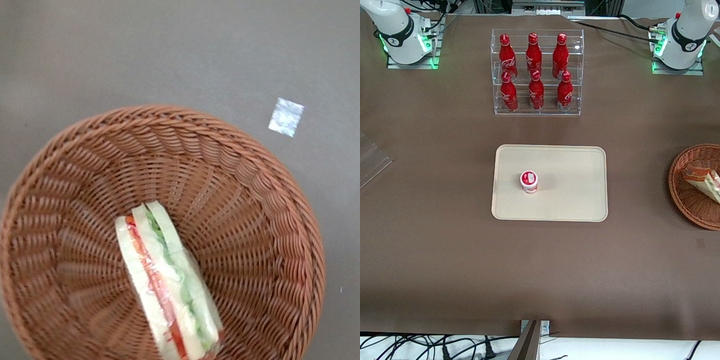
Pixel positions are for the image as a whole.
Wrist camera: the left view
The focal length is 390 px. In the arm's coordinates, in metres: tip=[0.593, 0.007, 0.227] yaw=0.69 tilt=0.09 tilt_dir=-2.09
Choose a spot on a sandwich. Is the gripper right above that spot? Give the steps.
Sandwich: at (168, 286)
Going straight down, the gripper lands at: (208, 242)
Error right in the picture ≈ -0.026 m
Error up in the picture ≈ -0.017 m
Picture right, in the arm's axes = (cos(yaw), sin(yaw)) = (cos(0.69), sin(0.69)) = (0.771, 0.637)
Picture up, in the arm's axes = (-sin(yaw), cos(yaw)) = (-0.637, 0.771)
Move = error right · picture right + error up · picture up = -0.026 · (0.771, 0.637) + (-0.017) · (-0.637, 0.771) = (-0.009, -0.030) m
Target = tip + move = (0.593, 0.007) + (-0.009, -0.030) = (0.584, -0.023) m
Length of the move = √((-0.009)² + (-0.030)²) = 0.031 m
Lined up (within 0.02 m)? 0.031 ≥ 0.02, so no
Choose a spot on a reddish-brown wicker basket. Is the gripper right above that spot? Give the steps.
Reddish-brown wicker basket: at (60, 185)
Going straight down, the gripper lands at: (208, 242)
Error right in the picture ≈ -0.136 m
Error up in the picture ≈ 0.055 m
Picture right, in the arm's axes = (cos(yaw), sin(yaw)) = (cos(0.69), sin(0.69)) = (0.771, 0.637)
Picture up, in the arm's axes = (-sin(yaw), cos(yaw)) = (-0.637, 0.771)
Move = error right · picture right + error up · picture up = -0.136 · (0.771, 0.637) + 0.055 · (-0.637, 0.771) = (-0.140, -0.044) m
Target = tip + move = (0.593, 0.007) + (-0.140, -0.044) = (0.453, -0.037) m
Length of the move = √((-0.140)² + (-0.044)²) = 0.147 m
Lined up (within 0.02 m)? 0.147 ≥ 0.02, so no
